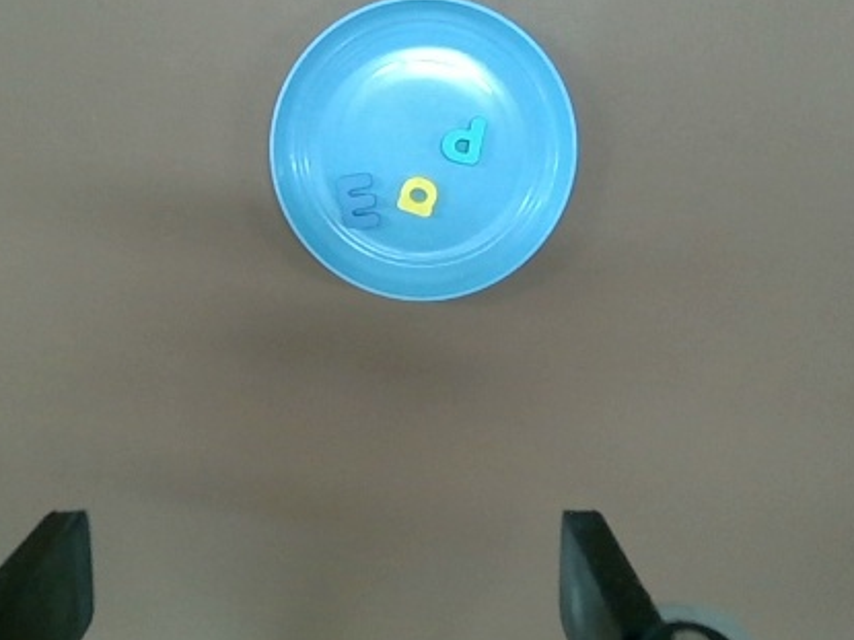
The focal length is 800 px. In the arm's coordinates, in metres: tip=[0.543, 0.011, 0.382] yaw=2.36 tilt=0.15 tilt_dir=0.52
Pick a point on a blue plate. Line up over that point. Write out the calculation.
Blue plate: at (424, 136)
Going straight down, the gripper lands at: (386, 186)
Error right in the picture ≈ 0.026 m
Error up in the picture ≈ 0.033 m
Picture right, in the arm's axes = (cos(yaw), sin(yaw)) = (cos(2.36), sin(2.36)) = (-0.710, 0.704)
Picture up, in the arm's axes = (-sin(yaw), cos(yaw)) = (-0.704, -0.710)
Move = error right × picture right + error up × picture up = 0.026 × (-0.710, 0.704) + 0.033 × (-0.704, -0.710) = (-0.042, -0.005) m
Target = tip + move = (0.543, 0.011) + (-0.042, -0.005) = (0.501, 0.006) m
Distance to move = √((-0.042)² + (-0.005)²) = 0.042 m
Lined up before moving (within 0.02 m)? 0.042 ≥ 0.02, so no
